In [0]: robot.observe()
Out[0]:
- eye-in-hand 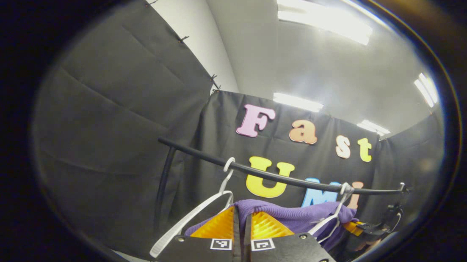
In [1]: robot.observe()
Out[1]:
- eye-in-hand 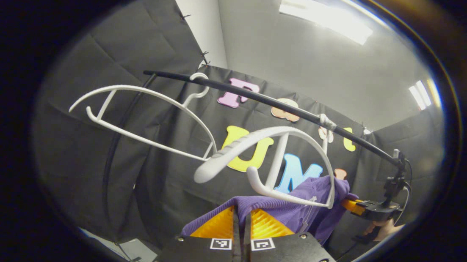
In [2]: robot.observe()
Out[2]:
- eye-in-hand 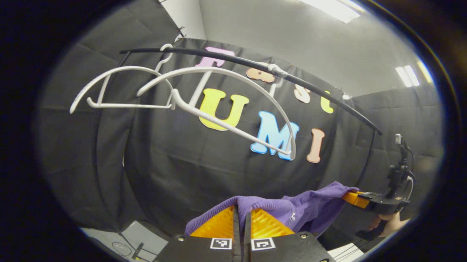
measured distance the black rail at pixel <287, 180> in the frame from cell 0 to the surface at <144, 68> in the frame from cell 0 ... 0.920 m
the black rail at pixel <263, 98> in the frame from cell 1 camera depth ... 0.247 m
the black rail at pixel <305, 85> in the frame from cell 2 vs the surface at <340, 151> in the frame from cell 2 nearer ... the black rail at pixel <305, 85> in the frame from cell 2
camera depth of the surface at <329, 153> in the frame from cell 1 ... 0.837 m
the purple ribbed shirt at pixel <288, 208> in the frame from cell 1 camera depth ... 0.133 m
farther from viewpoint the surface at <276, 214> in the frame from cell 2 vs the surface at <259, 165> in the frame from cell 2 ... the surface at <259, 165> in the frame from cell 2
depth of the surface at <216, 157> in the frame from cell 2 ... 0.721 m
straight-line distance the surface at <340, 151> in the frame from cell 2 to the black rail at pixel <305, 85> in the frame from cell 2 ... 0.809 m
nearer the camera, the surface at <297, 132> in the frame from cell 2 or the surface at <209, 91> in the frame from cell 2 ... the surface at <297, 132> in the frame from cell 2
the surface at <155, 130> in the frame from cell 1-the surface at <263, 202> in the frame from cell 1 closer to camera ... the surface at <263, 202> in the frame from cell 1
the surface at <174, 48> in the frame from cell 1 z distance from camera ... 0.827 m
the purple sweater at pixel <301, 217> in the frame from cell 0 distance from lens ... 0.121 m
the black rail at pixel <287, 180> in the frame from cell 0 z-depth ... 0.269 m
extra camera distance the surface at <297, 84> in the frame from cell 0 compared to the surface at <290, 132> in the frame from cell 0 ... 1.402 m
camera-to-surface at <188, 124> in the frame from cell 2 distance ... 0.754 m
